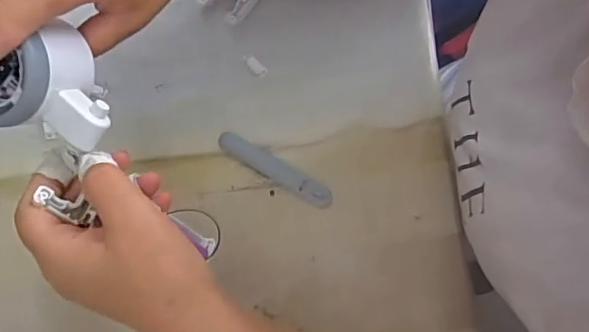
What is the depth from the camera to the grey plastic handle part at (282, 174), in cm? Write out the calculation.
Edges: (219, 136), (332, 202)
True size across the line of sight ≈ 9.9 cm
Apparent size = √((332 - 219)² + (202 - 136)²) = 131 px
Focal length ≈ 520 px
Distance from the camera = focal length · true size / apparent size = 520 · 9.9 / 131 = 39.3 cm
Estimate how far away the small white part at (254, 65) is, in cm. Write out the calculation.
Edges: (244, 56), (264, 74)
True size across the line of sight ≈ 2.2 cm
Apparent size = √((264 - 244)² + (74 - 56)²) = 27 px
Distance from the camera = focal length · true size / apparent size = 520 · 2.2 / 27 = 42.4 cm
